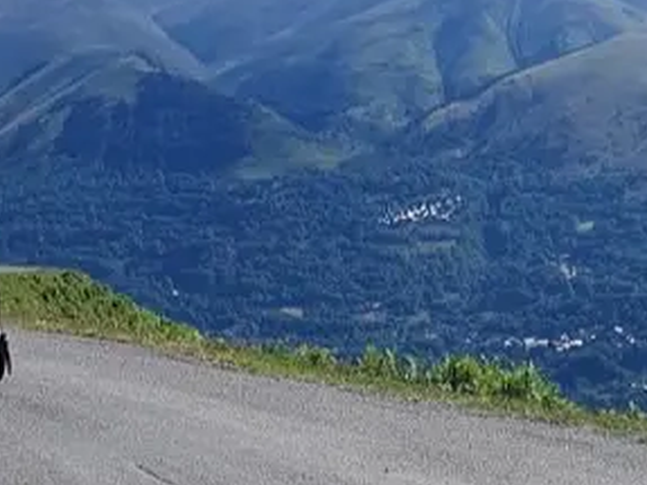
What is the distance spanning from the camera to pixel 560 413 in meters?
18.5

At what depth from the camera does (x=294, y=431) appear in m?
16.1

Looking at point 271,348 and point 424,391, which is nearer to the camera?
point 424,391

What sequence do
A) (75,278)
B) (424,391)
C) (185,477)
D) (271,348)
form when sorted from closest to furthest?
(185,477)
(424,391)
(271,348)
(75,278)

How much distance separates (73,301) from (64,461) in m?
31.8

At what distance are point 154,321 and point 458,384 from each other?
16.6 metres

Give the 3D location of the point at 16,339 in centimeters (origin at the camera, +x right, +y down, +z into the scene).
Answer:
(-474, 150, 2586)

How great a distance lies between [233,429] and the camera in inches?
634

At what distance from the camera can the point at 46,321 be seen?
100ft

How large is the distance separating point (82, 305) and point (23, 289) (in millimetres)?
3496

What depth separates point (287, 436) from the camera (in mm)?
15743

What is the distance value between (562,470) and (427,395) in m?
5.81

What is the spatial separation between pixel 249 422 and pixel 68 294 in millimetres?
31338

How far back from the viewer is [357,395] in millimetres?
19621

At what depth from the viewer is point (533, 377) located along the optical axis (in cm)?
2184

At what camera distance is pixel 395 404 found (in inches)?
740

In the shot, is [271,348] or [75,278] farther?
[75,278]

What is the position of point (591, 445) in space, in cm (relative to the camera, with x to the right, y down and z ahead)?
(256, 193, 1584)

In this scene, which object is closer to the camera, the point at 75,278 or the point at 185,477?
the point at 185,477

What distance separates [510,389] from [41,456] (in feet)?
27.4

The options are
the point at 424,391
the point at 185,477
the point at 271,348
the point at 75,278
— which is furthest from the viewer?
the point at 75,278

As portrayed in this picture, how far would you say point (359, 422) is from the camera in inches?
667

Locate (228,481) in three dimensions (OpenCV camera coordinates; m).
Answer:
(-0.75, 1.89, 13.21)
